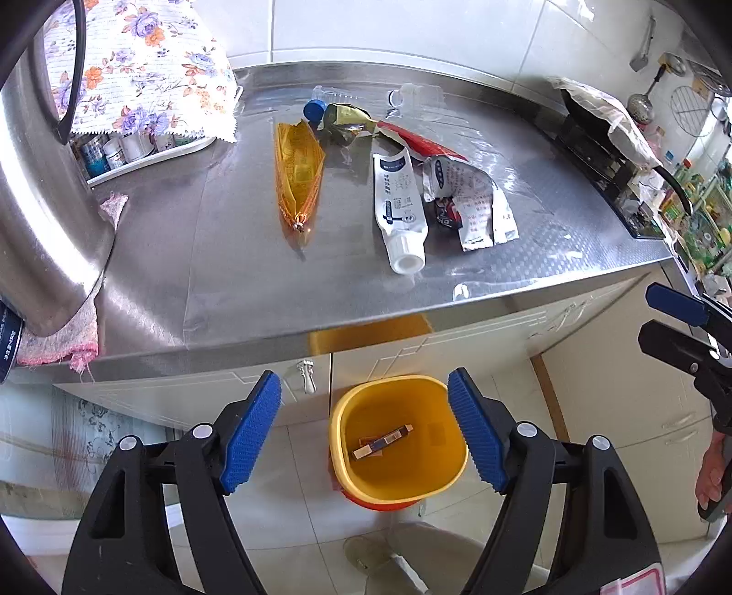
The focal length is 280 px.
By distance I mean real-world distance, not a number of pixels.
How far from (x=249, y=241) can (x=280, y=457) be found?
31.46 inches

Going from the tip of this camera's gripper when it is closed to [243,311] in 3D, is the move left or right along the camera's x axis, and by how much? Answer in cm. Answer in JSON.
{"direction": "left", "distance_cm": 8.1}

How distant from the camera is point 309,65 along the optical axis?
15.53 inches

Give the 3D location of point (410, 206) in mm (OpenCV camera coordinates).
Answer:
(39, -80, 227)

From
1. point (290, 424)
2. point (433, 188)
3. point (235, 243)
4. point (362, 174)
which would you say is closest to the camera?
point (235, 243)

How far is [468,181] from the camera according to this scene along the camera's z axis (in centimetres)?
21.1

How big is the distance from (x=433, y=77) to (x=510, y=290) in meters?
0.540

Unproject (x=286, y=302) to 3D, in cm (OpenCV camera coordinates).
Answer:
(-5.2, 0.1, 18.3)

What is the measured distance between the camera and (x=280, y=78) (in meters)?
0.405

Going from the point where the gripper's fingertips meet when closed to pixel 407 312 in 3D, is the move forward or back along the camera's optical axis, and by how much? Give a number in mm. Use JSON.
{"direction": "forward", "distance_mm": 61}

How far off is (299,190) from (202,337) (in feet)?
0.474

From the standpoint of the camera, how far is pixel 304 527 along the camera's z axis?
2.147 feet

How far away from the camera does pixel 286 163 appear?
255 millimetres

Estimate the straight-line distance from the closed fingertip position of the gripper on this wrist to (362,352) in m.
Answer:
0.173

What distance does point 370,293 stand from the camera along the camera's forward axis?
0.194 meters

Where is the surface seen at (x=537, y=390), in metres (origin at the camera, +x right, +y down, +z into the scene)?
(0.725, 0.376, 0.971)

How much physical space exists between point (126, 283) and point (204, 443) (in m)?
0.194

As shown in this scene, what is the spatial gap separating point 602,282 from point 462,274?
0.260m

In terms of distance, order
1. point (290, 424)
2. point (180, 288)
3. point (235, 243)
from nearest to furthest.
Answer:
point (180, 288) < point (235, 243) < point (290, 424)

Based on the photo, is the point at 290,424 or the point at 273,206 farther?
the point at 290,424

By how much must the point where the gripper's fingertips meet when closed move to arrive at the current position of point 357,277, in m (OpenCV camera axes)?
(-0.005, -0.052, 0.069)

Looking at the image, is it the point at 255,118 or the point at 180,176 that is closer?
the point at 180,176

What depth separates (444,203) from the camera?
22.6 cm

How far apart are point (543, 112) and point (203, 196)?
2.851 ft

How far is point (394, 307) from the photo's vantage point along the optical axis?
0.192 m

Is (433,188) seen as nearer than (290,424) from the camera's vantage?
Yes

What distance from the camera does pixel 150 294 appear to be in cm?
17.0
